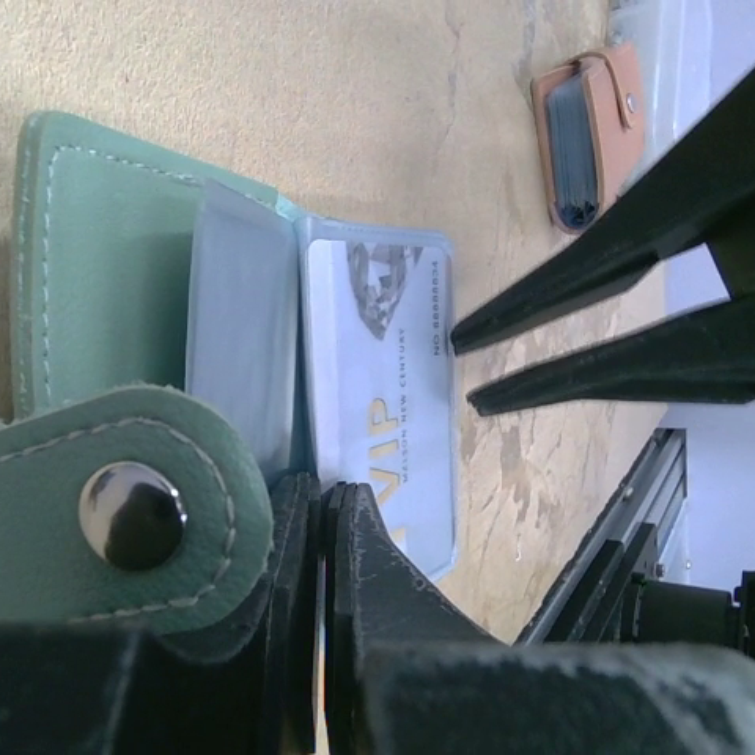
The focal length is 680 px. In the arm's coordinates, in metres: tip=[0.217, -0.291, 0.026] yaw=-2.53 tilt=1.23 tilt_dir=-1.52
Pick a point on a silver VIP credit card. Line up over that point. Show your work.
Silver VIP credit card: at (379, 394)
Where the gripper would land: (261, 488)
Offset right in the picture ≈ 0.013 m
Offset up in the picture ≈ 0.022 m
Picture right, in the arm's axes = (cos(yaw), sin(yaw)) = (cos(-2.53), sin(-2.53)) = (-0.819, -0.574)
Picture up, in the arm's axes = (-sin(yaw), cos(yaw)) = (0.574, -0.819)
Move = offset right × picture right + offset up × picture up = 0.013 × (-0.819, -0.574) + 0.022 × (0.574, -0.819) = (0.002, -0.025) m
New position = tip + move = (0.217, -0.291) + (0.002, -0.025) = (0.219, -0.316) m
Distance to move = √(0.002² + (-0.025)²) = 0.025 m
Lined up before moving (within 0.02 m)? 0.025 ≥ 0.02, so no
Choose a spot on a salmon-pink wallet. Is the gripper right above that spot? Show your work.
Salmon-pink wallet: at (587, 134)
Where the gripper would land: (261, 488)
Offset right in the picture ≈ 0.187 m
Offset up in the picture ≈ 0.153 m
Picture right, in the arm's axes = (cos(yaw), sin(yaw)) = (cos(-2.53), sin(-2.53)) = (-0.819, -0.574)
Picture up, in the arm's axes = (-sin(yaw), cos(yaw)) = (0.574, -0.819)
Move = offset right × picture right + offset up × picture up = 0.187 × (-0.819, -0.574) + 0.153 × (0.574, -0.819) = (-0.065, -0.233) m
New position = tip + move = (0.217, -0.291) + (-0.065, -0.233) = (0.152, -0.524) m
Distance to move = √((-0.065)² + (-0.233)²) = 0.242 m
Lined up (within 0.02 m)? 0.242 ≥ 0.02, so no
